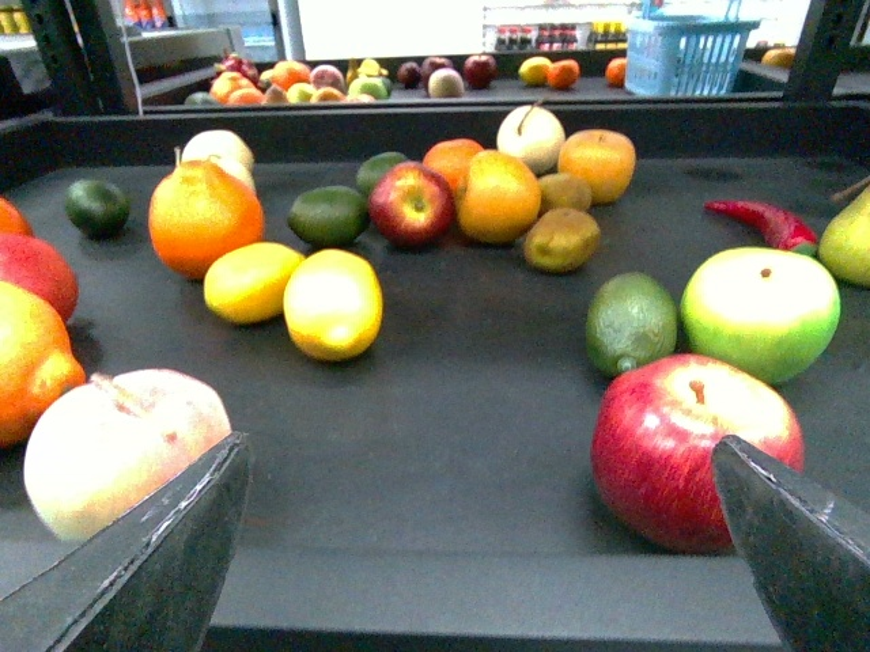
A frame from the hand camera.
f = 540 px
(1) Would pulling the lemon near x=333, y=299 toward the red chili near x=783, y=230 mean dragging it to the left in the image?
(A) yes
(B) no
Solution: B
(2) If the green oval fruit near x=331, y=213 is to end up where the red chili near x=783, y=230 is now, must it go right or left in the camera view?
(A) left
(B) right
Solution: B
